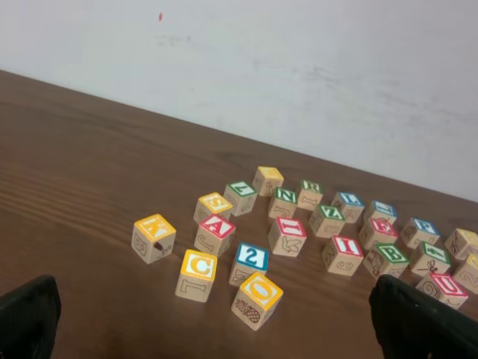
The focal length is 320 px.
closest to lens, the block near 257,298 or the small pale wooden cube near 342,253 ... The block.
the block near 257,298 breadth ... 0.032 meters.
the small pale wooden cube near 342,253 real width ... 0.042 meters.
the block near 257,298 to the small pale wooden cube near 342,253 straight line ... 0.128 meters.
